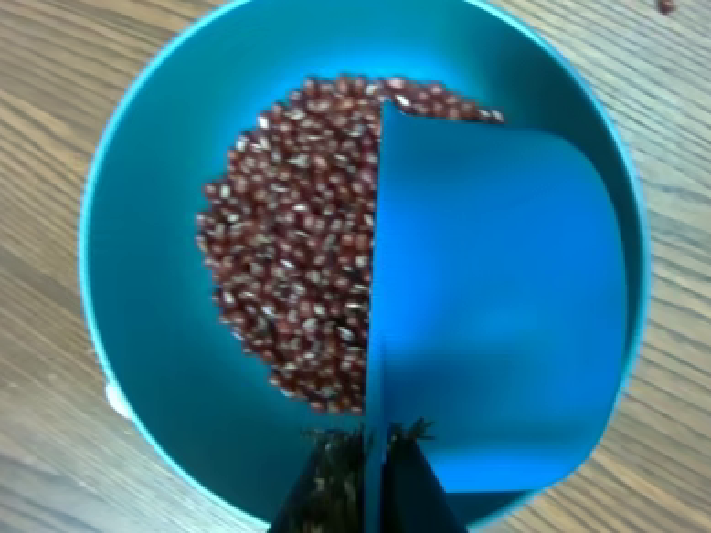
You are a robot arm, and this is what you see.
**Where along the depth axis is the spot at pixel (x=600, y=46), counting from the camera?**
I'd say 240 millimetres.

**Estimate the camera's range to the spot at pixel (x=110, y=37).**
Somewhere near 283 millimetres.

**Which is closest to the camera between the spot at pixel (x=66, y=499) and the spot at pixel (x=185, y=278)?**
The spot at pixel (x=185, y=278) is in front.

